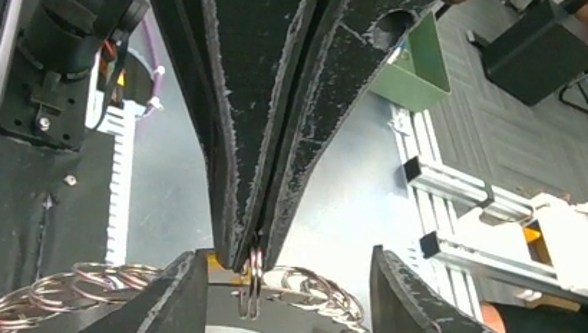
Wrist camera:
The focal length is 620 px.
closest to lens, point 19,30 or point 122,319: point 122,319
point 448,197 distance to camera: 846mm
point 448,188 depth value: 837mm
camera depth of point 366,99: 861mm
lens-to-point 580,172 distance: 3332mm
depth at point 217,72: 113mm
